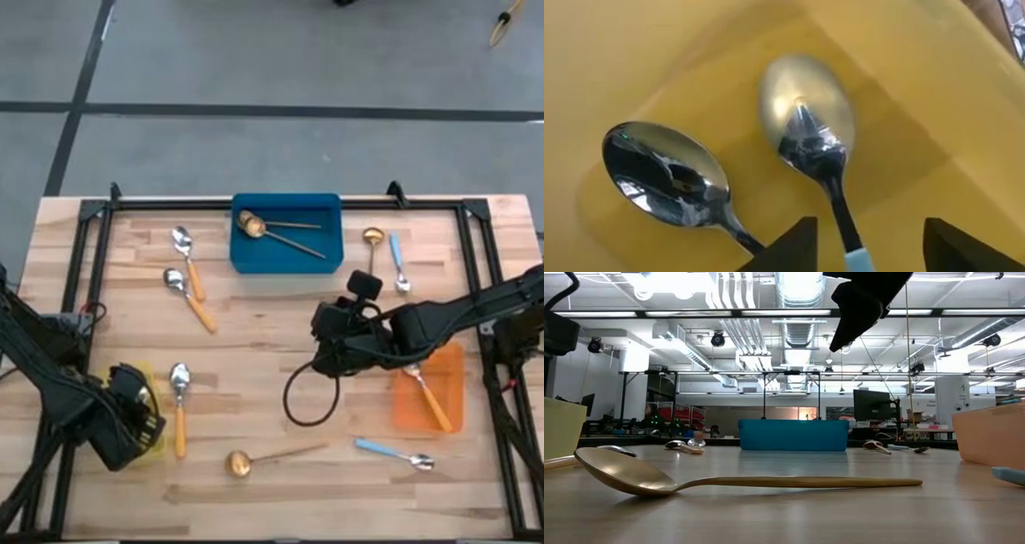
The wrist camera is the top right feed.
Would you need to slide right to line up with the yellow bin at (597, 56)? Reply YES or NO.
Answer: NO
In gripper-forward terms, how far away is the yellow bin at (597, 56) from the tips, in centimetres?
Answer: ~3.7 centimetres
